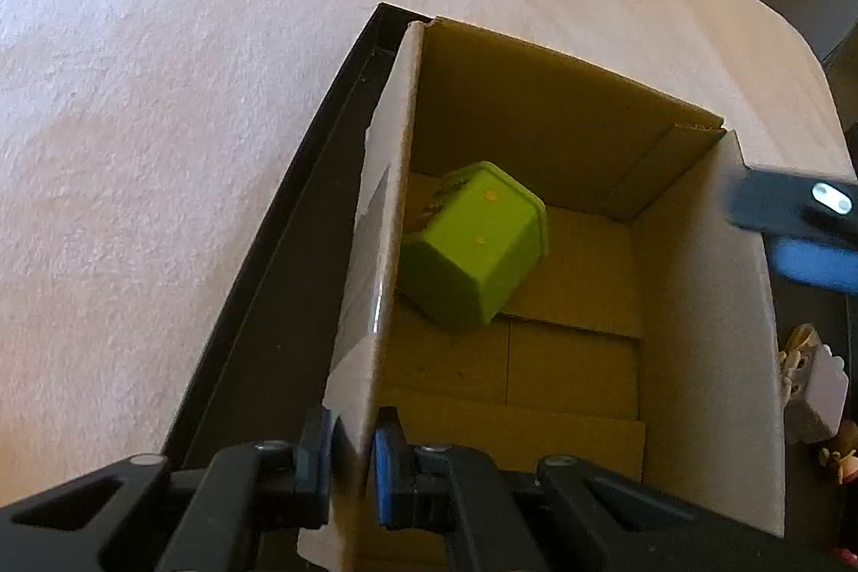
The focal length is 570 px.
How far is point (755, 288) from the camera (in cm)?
17.7
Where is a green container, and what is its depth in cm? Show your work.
Position in the image: (478, 237)
Edge pixels: (423, 311), (519, 184)
Size in the image = sqrt((519 - 423)^2 + (311 - 184)^2) = 159 px
True size: about 6.2 cm
Depth = focal length * true size / size in the image = 570 * 6.2 / 159 = 22.2 cm
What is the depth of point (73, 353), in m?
0.214
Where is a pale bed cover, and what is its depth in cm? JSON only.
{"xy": [41, 68], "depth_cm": 27.1}
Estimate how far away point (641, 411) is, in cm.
23.0
